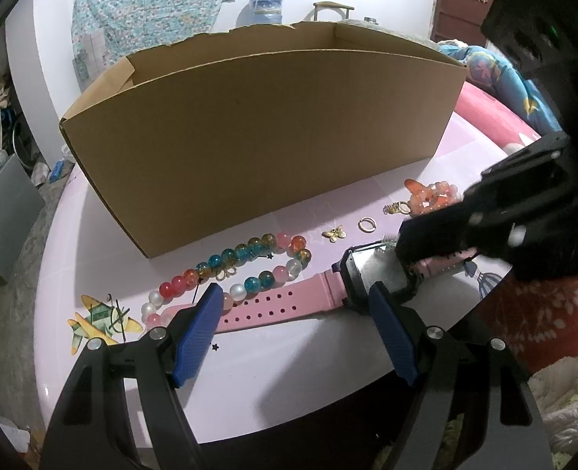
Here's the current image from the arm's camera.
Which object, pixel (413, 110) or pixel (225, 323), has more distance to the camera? Pixel (413, 110).
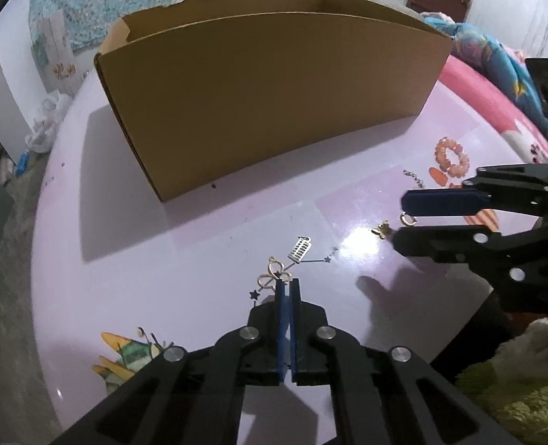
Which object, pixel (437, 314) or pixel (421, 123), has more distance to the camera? Pixel (421, 123).
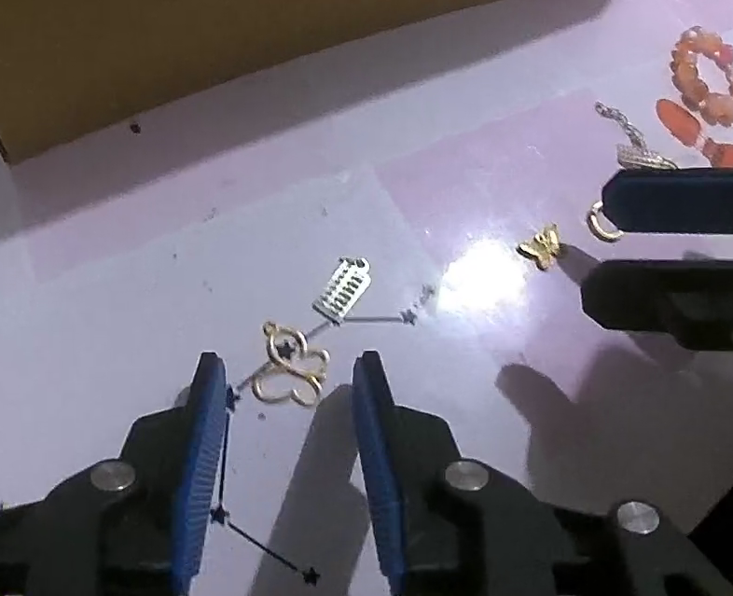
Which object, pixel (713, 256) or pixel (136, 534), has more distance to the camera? Pixel (713, 256).
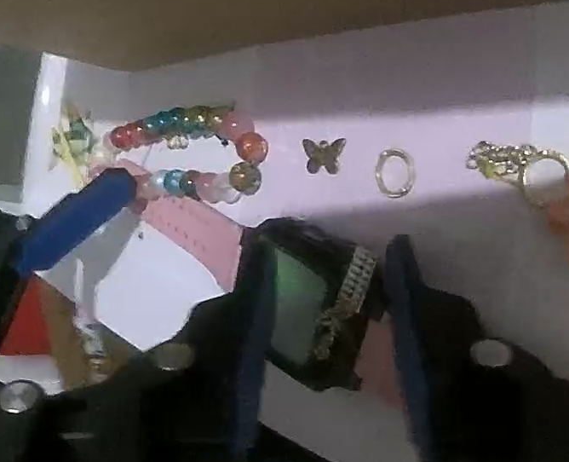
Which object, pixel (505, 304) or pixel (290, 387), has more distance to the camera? Pixel (290, 387).
